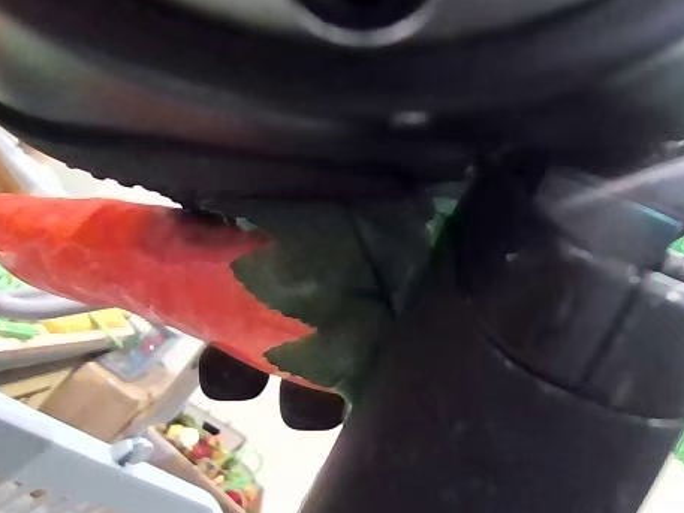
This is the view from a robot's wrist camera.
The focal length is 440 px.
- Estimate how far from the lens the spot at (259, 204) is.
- ~7.4 cm
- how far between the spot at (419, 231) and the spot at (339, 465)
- ~4.0 cm
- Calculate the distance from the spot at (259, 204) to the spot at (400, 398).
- ~3.8 cm
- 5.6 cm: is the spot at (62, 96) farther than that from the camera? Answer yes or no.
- yes
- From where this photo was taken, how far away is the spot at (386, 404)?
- ~6.4 cm
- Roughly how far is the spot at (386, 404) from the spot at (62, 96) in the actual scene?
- ~6.6 cm
